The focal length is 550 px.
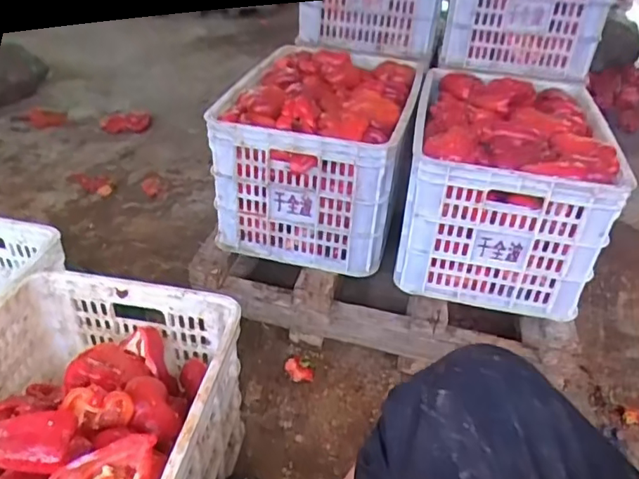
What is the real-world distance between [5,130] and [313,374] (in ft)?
5.073

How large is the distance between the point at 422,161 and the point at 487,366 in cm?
48.3

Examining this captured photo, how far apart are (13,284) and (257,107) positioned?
20.23 inches

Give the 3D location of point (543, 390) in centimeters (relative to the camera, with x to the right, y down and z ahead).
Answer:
(19.6, 13.3, 48.2)

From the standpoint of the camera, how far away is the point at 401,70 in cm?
130.8

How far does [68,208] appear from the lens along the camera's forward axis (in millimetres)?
1460

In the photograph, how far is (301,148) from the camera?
38.02 inches

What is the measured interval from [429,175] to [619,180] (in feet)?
1.019

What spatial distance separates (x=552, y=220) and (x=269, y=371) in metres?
0.602

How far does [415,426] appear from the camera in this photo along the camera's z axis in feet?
1.694

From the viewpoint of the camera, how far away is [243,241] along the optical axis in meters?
1.112

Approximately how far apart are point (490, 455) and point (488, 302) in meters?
0.616

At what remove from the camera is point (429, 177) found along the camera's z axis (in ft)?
3.017

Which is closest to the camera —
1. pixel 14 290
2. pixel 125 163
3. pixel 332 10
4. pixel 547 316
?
pixel 14 290

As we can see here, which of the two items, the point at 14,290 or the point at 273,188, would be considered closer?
the point at 14,290

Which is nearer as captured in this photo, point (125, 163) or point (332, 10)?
point (332, 10)

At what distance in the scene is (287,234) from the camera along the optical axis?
108.0 cm

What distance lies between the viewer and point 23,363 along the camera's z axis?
2.852 feet

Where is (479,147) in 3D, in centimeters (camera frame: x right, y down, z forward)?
(27.9, -16.1, 95.4)

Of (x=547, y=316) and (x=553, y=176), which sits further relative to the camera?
(x=547, y=316)

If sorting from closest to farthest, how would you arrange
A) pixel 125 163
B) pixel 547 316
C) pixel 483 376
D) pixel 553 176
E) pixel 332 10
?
pixel 483 376
pixel 553 176
pixel 547 316
pixel 332 10
pixel 125 163

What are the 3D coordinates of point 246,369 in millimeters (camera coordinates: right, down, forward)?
(-144, 256, 1082)

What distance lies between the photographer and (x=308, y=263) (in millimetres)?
1108
